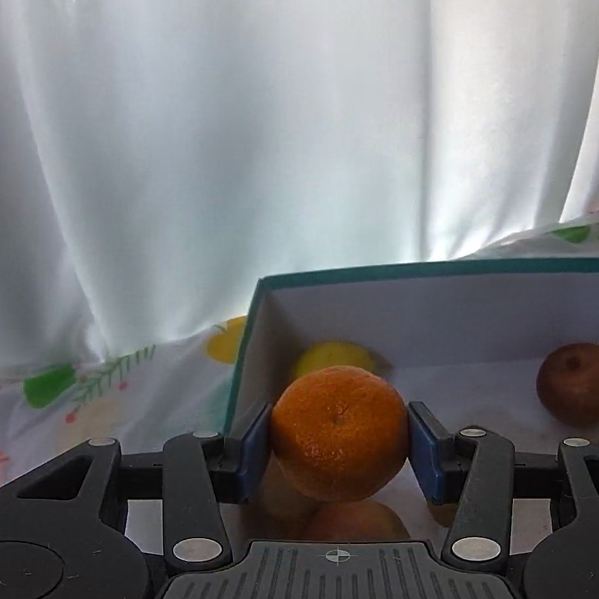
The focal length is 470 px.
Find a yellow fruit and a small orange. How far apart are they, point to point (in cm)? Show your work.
Yellow fruit: at (333, 353), depth ~ 33.8 cm
Small orange: at (339, 429), depth ~ 12.2 cm
Difference across the image ~ 0.5 cm
Depth difference = 33.8 - 12.2 = 21.6 cm
Straight-line distance = sqrt(difference across the image**2 + depth difference**2) = sqrt(0.5**2 + 21.6**2) = 21.6 cm
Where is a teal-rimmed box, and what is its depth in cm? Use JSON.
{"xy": [462, 333], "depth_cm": 35.7}
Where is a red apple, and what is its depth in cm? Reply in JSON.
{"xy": [582, 381], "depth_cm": 29.7}
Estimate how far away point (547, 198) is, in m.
0.47
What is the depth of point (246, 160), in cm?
34.7
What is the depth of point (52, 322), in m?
0.37
